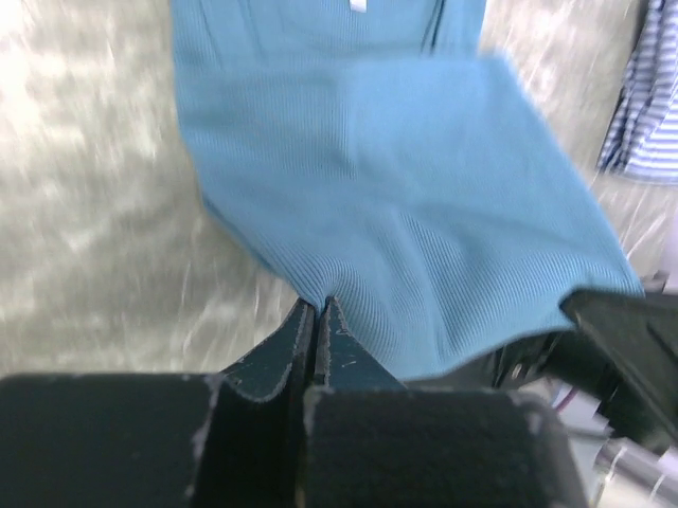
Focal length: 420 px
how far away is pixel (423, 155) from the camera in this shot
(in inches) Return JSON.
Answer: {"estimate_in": 10}
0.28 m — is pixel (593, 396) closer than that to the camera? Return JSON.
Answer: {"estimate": false}
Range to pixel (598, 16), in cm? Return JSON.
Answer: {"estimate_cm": 34}
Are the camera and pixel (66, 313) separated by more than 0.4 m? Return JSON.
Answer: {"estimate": false}
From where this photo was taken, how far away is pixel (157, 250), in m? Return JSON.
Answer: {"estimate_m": 0.20}
